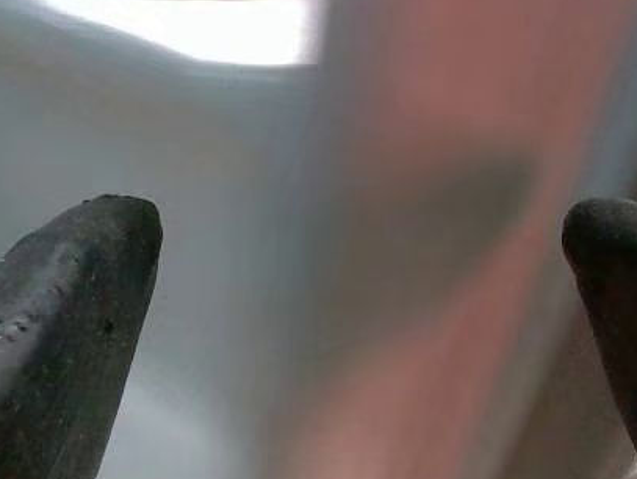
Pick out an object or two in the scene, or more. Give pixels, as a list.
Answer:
- fridge door (7, 129)

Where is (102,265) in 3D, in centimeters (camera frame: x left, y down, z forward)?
(2.6, 0.3, 7.6)

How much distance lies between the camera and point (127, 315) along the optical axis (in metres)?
0.09

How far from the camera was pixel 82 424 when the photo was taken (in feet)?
0.24

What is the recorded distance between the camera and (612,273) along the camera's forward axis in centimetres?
8.7

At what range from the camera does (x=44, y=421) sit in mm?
63

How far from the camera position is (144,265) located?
0.09m

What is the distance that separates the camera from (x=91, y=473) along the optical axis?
0.266 feet

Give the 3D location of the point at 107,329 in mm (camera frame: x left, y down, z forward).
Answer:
(26, 11, 77)

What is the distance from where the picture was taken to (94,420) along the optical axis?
0.08 metres

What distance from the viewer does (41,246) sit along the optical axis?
0.241 ft

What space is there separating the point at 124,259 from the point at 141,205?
0.60 inches
